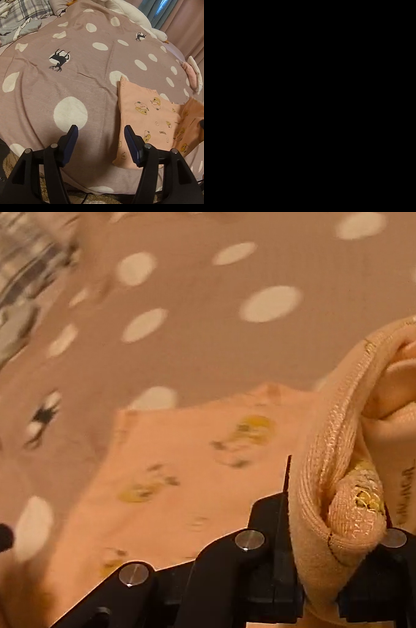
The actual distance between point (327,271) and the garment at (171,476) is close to 0.307 m.
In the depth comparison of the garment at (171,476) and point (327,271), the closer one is the garment at (171,476).
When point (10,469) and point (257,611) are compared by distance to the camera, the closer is point (257,611).
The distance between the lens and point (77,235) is 0.800 m.
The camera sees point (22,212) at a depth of 1.004 m.
